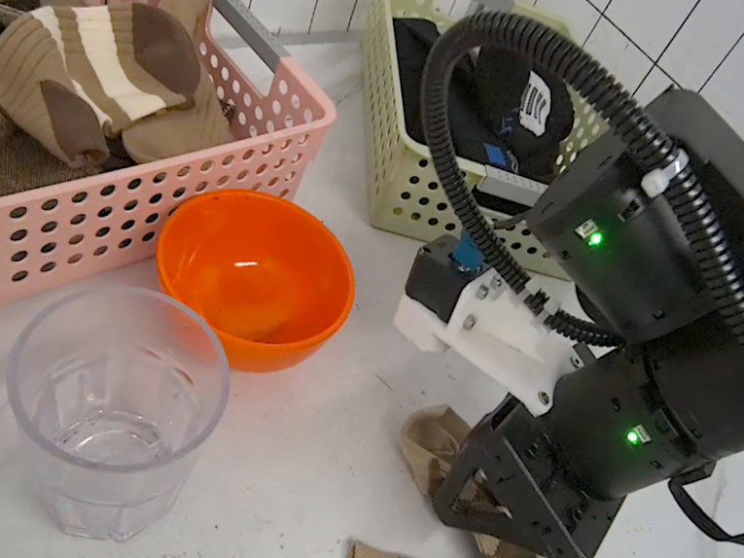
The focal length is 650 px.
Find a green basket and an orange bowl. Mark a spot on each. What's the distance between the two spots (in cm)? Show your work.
Green basket: pixel (409, 209), depth ~ 49.2 cm
Orange bowl: pixel (254, 265), depth ~ 41.0 cm
Gap across the image ~ 11.3 cm
Depth gap = 49.2 - 41.0 = 8.2 cm
Distance = sqrt(gap across the image**2 + depth gap**2) = sqrt(11.3**2 + 8.2**2) = 14.0 cm
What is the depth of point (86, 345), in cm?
29.5
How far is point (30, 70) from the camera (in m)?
0.347
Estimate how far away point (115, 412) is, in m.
0.331
